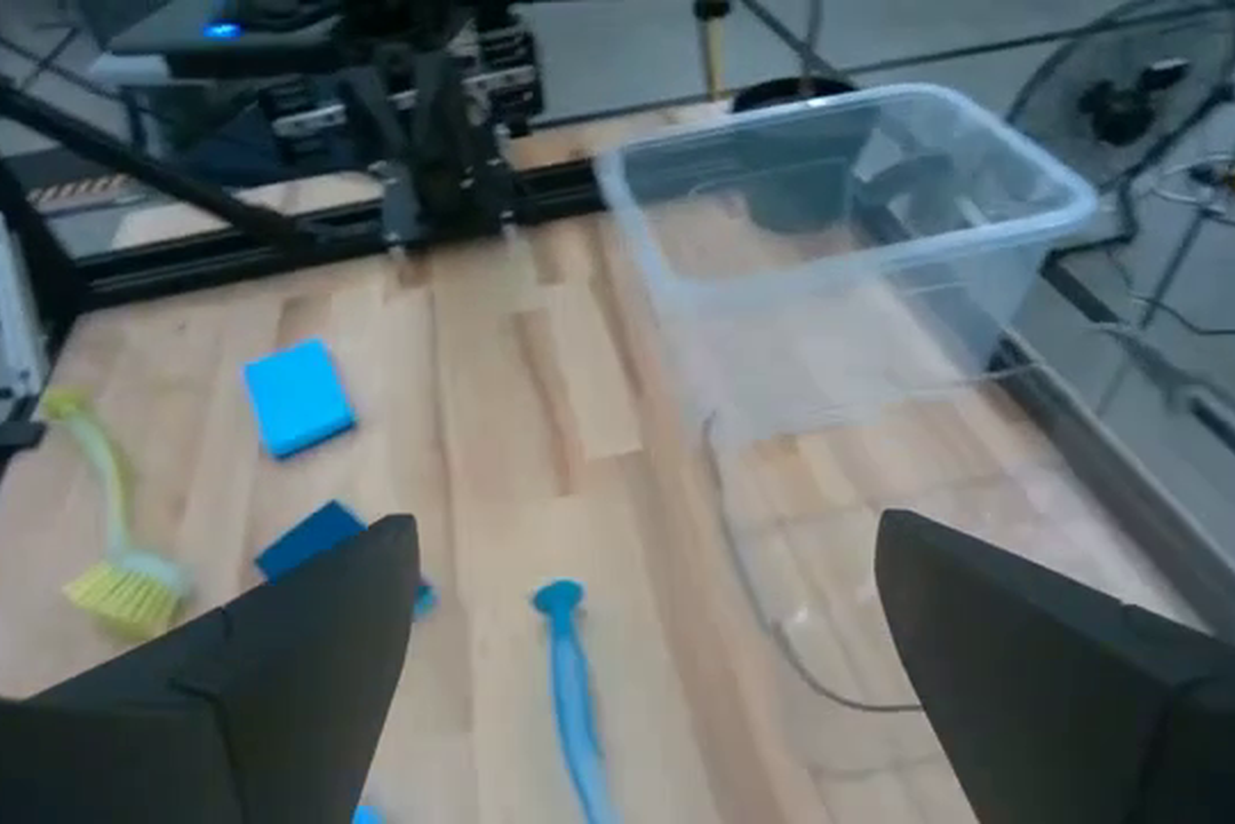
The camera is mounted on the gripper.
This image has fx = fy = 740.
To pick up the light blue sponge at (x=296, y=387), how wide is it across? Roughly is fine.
Maybe 6 cm.
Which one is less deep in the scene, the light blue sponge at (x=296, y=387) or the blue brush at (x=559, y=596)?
The blue brush, I think.
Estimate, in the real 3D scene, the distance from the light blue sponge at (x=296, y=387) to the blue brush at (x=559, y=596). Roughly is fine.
Looks like 28 cm.
